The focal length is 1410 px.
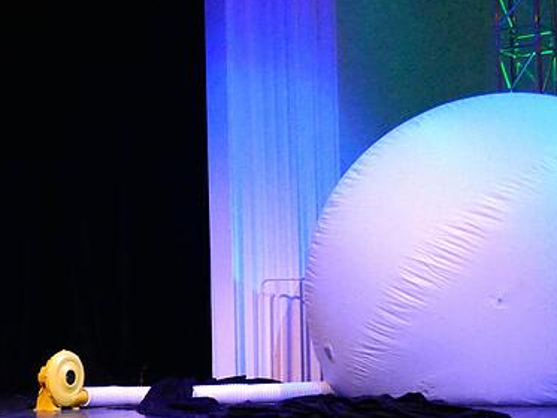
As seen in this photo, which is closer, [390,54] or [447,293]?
[447,293]

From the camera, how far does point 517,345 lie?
566cm

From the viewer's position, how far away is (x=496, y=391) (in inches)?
225

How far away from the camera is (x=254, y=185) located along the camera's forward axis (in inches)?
324

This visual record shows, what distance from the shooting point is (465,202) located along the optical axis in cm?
579

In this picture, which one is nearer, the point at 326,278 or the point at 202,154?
the point at 326,278

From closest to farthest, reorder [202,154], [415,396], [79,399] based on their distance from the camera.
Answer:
[415,396], [79,399], [202,154]

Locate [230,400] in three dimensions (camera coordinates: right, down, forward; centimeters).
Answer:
(-22, 88, 650)

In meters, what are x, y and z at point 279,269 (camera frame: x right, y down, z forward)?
(0.01, 0.35, 8.31)

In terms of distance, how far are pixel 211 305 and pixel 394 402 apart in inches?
116

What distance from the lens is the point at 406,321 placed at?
5.77 m

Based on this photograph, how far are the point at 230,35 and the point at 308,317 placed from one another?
2.33m

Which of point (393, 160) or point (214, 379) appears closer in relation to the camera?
point (393, 160)

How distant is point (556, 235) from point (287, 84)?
3.09 m

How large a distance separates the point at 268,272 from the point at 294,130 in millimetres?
885

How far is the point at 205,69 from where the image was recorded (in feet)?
27.1

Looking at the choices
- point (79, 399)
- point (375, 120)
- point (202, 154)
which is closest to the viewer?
point (79, 399)

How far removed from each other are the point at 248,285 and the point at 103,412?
200cm

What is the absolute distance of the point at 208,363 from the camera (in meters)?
8.32

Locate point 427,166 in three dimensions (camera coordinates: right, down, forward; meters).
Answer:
(0.63, -0.18, 6.00)

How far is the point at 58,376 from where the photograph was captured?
6520mm

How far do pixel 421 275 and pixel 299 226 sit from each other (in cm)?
275

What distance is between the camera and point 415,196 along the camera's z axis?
592 cm
